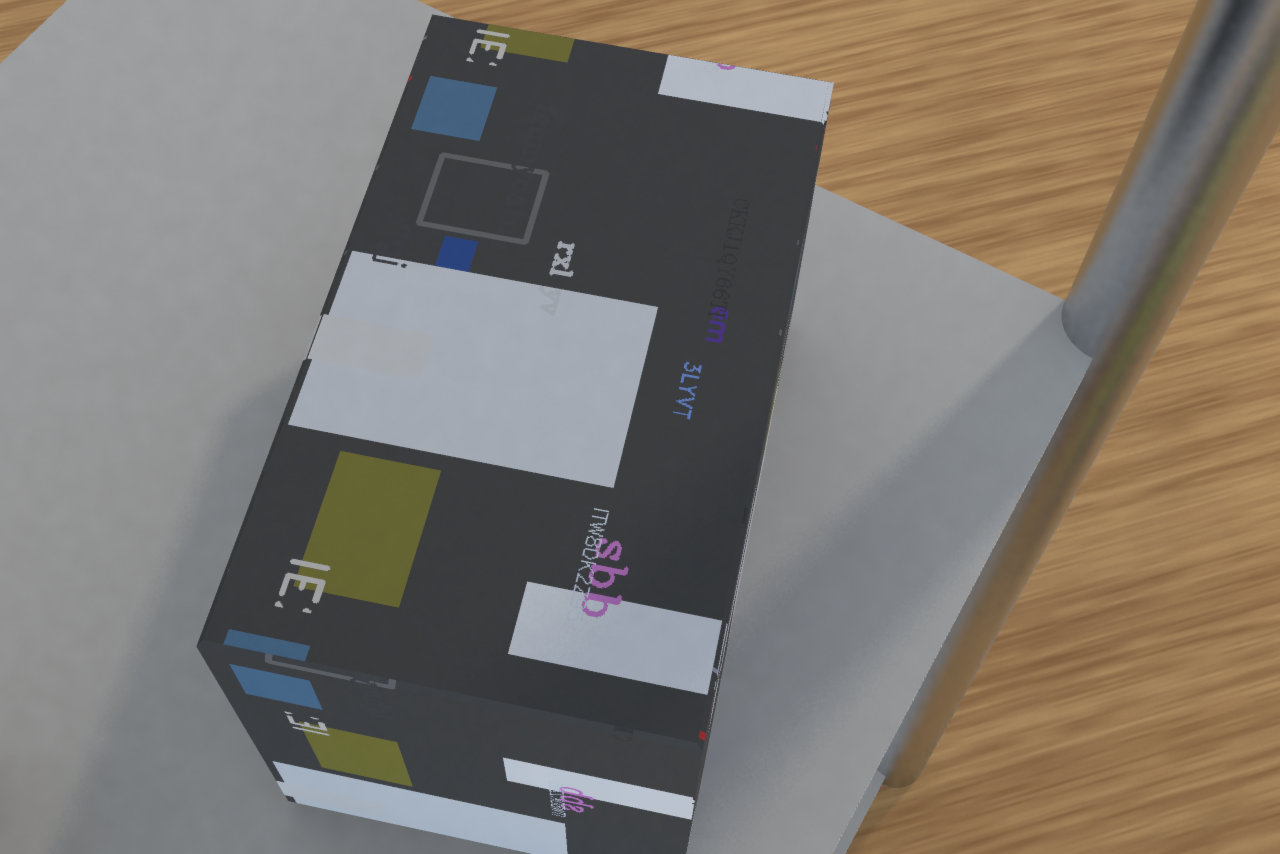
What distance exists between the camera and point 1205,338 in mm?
668

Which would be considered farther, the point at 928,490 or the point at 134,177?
the point at 134,177

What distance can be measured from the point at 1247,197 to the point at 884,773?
1.059 feet

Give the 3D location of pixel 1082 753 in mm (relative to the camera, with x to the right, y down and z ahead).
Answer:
(160, 118, 577)

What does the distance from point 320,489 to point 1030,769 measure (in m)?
0.41

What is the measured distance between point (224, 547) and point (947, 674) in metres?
0.25

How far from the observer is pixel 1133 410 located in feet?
2.13

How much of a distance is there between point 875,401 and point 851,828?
0.28m

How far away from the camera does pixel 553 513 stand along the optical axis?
0.730ft

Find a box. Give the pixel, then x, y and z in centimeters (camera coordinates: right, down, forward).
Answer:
(527, 447), at (-1.6, 0.3, 22.8)

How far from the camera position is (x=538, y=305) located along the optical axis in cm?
24.0

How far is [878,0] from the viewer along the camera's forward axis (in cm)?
76.1

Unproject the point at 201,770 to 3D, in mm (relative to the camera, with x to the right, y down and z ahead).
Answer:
(-76, 60, 277)

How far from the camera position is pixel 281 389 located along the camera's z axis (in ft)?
1.04

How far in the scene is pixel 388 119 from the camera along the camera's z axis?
0.35 meters

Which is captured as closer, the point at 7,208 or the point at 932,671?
the point at 7,208

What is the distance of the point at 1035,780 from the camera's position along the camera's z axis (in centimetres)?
57.2

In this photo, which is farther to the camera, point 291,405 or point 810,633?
point 810,633
